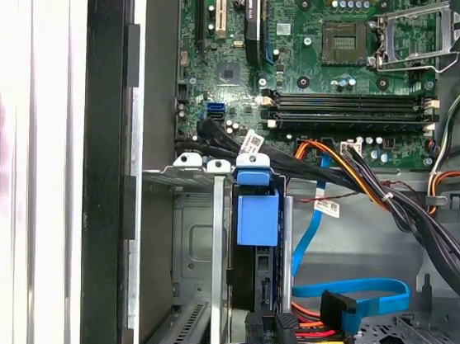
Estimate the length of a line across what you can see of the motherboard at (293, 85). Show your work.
Physical span ~ 24.5 cm
Opposite edges: (177, 85), (435, 85)
Apparent span = 435 - 177 = 258 px
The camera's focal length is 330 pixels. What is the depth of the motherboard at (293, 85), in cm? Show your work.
Depth = focal length * physical span / apparent span = 330 * 24.5 / 258 = 31.3 cm
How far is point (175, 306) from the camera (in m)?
0.32
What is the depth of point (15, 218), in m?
0.34
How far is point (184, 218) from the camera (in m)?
0.32
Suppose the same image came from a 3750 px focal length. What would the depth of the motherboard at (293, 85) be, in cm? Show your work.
Depth = focal length * physical span / apparent span = 3750 * 24.5 / 258 = 356.1 cm
